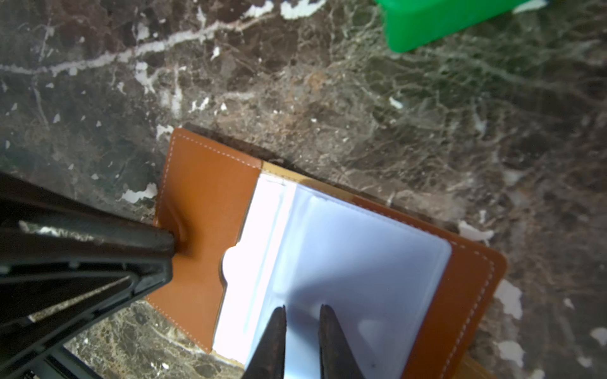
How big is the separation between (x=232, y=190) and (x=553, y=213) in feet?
0.426

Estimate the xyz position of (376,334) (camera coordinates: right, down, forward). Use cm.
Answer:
(3.1, 5.3, 8.8)

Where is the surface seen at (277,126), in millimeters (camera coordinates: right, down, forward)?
(-12, -33, 105)

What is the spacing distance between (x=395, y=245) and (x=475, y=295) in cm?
3.3

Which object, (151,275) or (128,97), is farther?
(128,97)

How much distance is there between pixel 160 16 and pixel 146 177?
88 mm

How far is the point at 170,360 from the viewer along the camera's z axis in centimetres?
13.7

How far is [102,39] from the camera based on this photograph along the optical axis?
13.6 centimetres

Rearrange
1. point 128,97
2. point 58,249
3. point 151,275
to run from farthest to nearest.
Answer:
1. point 128,97
2. point 151,275
3. point 58,249

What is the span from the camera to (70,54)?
0.479 ft

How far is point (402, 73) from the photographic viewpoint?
87mm

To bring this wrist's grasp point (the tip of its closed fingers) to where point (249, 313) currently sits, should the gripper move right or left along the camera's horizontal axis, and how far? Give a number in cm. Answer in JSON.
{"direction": "left", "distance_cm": 2.6}

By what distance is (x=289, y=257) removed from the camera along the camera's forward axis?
0.101m

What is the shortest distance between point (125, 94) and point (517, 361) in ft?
0.768

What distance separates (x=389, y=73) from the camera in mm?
89

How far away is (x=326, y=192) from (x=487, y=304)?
73 millimetres

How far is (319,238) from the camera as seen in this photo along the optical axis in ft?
0.312

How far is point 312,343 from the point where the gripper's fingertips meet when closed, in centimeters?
1.5

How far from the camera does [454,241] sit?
3.20 inches

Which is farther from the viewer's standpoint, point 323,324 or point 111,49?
point 111,49

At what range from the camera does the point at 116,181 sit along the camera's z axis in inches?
5.55

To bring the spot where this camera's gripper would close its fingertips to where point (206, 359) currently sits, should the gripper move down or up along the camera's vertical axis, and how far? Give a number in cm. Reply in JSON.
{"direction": "down", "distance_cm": 4.1}

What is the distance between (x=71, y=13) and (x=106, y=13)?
0.112 feet

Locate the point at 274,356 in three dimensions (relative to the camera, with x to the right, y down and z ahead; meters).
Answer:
(-0.008, 0.046, 0.065)

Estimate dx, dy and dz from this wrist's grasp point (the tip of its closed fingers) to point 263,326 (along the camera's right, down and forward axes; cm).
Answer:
(-1.8, 1.2, 1.4)

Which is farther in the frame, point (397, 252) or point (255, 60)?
point (255, 60)

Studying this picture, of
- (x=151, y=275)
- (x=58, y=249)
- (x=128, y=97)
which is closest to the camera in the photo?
(x=58, y=249)
